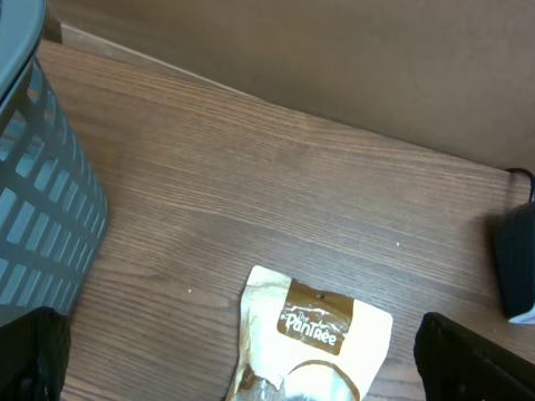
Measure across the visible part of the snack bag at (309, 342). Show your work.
Actual size ≈ 14.8 cm
Edges: (240, 333), (385, 353)
Apparent size = sqrt((385 - 240)^2 + (353 - 333)^2) = 146 px
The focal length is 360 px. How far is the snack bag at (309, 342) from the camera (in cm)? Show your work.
Distance from the camera = focal length * actual size / apparent size = 360 * 14.8 / 146 = 36.5 cm
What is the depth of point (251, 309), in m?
0.36
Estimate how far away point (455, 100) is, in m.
0.39
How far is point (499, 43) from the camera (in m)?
0.31
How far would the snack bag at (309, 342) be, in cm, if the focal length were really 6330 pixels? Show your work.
Distance from the camera = focal length * actual size / apparent size = 6330 * 14.8 / 146 = 641.7 cm
